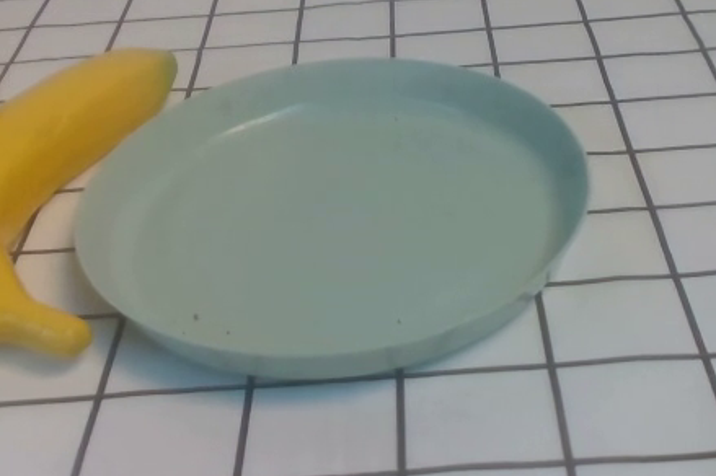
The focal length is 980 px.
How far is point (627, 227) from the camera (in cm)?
36.7
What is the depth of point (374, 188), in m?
0.385
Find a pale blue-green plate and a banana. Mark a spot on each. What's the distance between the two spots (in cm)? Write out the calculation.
Pale blue-green plate: at (349, 217), depth ≈ 37.2 cm
Banana: at (41, 139), depth ≈ 37.0 cm
Difference in the image plane ≈ 11.8 cm
Depth difference = 37.2 - 37.0 = 0.2 cm
Distance = √(difference in the image plane² + depth difference²) = √(11.8² + 0.2²) = 11.8 cm
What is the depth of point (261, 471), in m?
0.284
